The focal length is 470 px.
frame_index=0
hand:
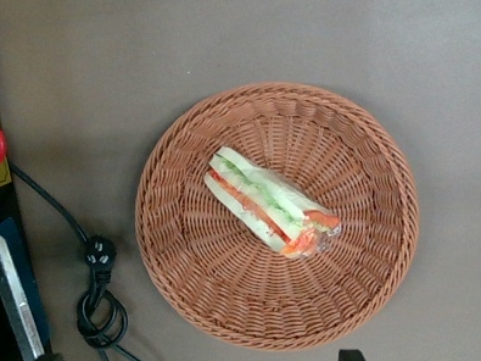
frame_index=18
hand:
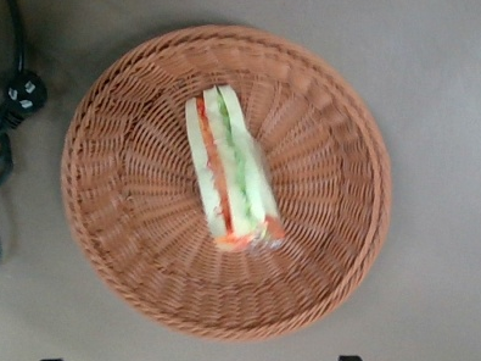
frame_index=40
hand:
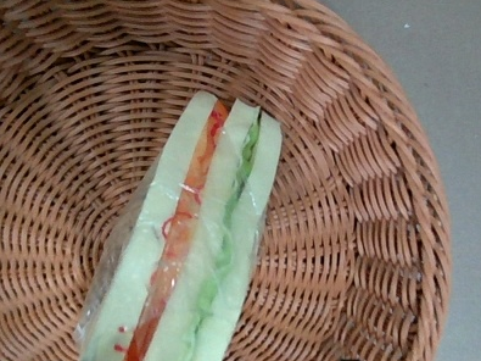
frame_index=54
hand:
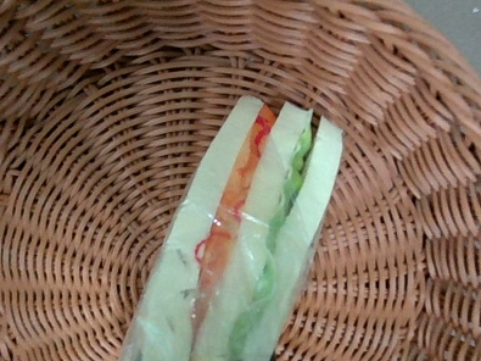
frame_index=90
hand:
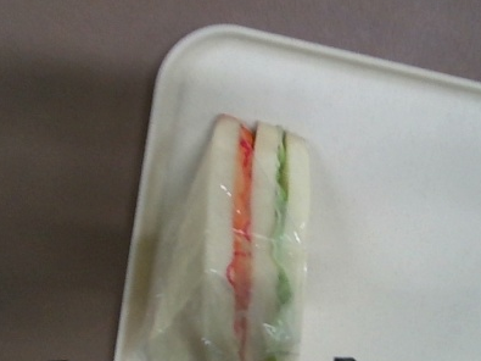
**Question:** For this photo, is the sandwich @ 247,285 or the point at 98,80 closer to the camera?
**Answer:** The sandwich @ 247,285.

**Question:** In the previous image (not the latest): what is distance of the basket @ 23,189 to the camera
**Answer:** 23.2 centimeters.

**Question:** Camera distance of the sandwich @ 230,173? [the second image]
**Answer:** 37.2 centimeters.

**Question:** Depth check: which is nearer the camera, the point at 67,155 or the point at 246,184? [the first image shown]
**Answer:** The point at 246,184.

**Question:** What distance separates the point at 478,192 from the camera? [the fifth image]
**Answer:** 25.4 centimeters.

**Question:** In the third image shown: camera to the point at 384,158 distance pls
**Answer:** 21.5 centimeters.

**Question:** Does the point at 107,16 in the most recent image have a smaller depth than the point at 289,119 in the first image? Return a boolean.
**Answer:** True

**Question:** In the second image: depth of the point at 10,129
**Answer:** 46.6 centimeters.

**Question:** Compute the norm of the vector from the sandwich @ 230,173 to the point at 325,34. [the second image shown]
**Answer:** 15.8 centimeters.

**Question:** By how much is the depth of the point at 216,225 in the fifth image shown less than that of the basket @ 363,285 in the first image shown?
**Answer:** 31.2 centimeters.

